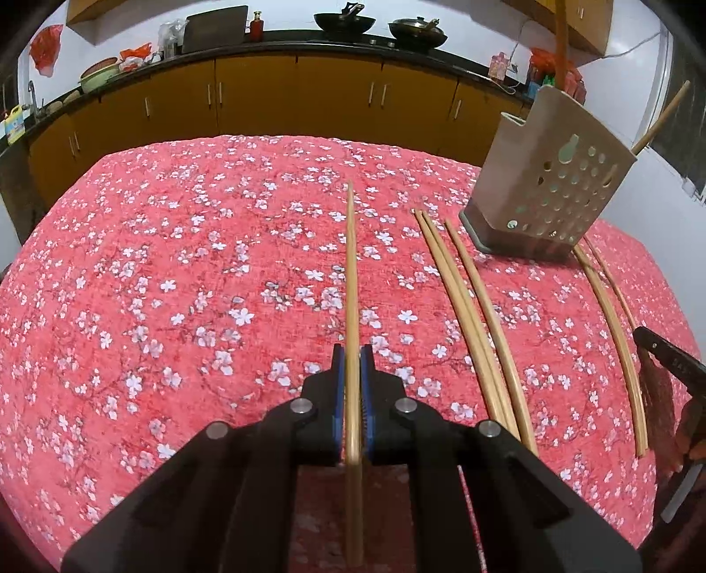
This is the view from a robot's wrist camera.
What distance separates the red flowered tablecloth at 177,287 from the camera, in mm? Estimated at 139 millimeters.
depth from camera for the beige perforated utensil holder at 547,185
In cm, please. Maybe 14.9 centimeters.
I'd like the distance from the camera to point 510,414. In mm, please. The depth is 115 millimeters.
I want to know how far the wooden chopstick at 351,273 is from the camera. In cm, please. 15.5 centimeters.
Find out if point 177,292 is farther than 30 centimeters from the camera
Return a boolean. false
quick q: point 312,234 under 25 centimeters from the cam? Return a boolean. true
